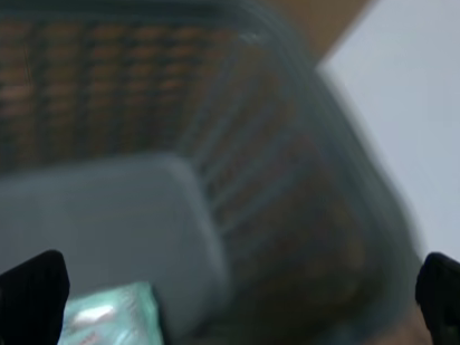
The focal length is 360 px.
Q: If I slice the image with a vertical cut through the gripper, which piece, right or left, would contain the pale green packet at (112, 316)?
[a] right
[b] left
A: [b]
Q: Is the part of the grey basket at (109, 109) lost if only the left half of the frame is kept?
[a] no
[b] yes
A: [a]
Q: Which half of the photo would a careless crop have to discard to lose the part of the grey basket at (109, 109), right or left?
[a] right
[b] left
A: [b]
Q: If you covered the half of the photo that doesn't show the pale green packet at (112, 316), which half would stay visible, left or right?
[a] right
[b] left
A: [b]
